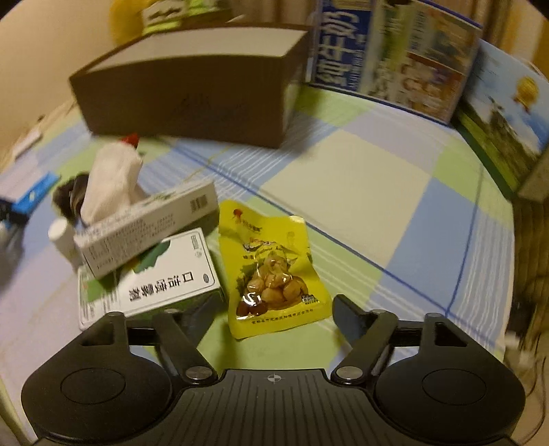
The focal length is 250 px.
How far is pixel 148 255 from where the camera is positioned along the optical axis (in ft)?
0.579

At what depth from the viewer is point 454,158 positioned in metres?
0.321

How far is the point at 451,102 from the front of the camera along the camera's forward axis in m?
0.336

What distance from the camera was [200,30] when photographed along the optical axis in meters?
0.367

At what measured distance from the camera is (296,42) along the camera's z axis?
24.0 cm

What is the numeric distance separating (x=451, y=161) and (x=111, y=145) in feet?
1.473

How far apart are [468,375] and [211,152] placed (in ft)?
1.032

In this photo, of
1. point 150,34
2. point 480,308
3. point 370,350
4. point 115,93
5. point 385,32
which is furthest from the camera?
point 150,34

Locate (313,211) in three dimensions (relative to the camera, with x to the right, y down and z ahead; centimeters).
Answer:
(3.8, -2.5, 24.7)

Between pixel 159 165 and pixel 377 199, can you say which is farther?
pixel 159 165

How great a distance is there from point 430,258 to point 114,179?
304 millimetres

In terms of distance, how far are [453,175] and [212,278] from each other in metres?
0.346

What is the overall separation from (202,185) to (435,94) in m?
0.429

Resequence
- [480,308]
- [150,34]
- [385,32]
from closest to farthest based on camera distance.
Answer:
[480,308] → [385,32] → [150,34]

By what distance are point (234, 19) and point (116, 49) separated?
3.203 feet

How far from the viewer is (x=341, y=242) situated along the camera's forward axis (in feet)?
0.747

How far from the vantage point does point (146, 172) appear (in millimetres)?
278

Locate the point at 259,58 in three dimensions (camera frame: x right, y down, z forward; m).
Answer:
(-0.015, -0.175, 0.206)

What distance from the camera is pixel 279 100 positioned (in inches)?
9.57

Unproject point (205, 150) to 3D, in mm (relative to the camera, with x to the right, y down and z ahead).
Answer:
(-86, -107, 298)

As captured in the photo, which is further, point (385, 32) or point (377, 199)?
point (385, 32)

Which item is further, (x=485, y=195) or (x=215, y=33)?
(x=215, y=33)

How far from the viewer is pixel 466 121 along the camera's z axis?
34.4 cm
